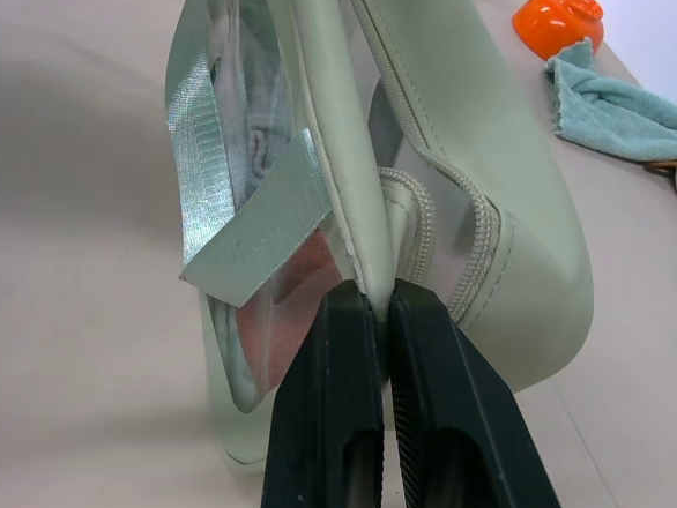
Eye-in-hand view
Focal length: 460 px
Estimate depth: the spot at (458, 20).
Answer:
Close to 12.9 centimetres.
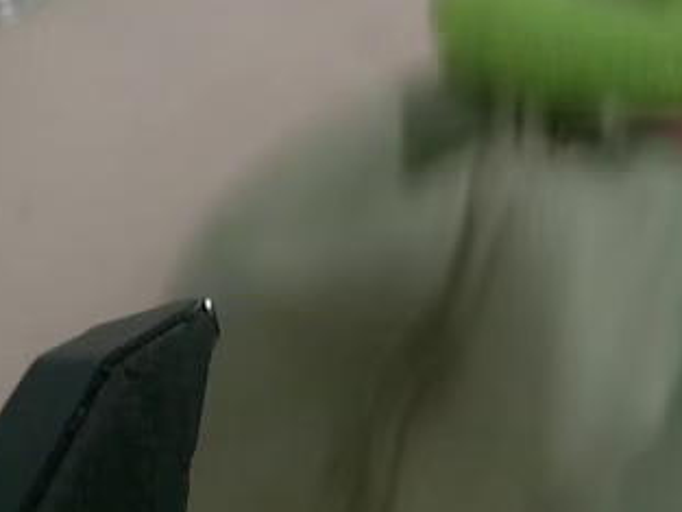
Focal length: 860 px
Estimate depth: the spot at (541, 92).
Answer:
Close to 14.9 centimetres.
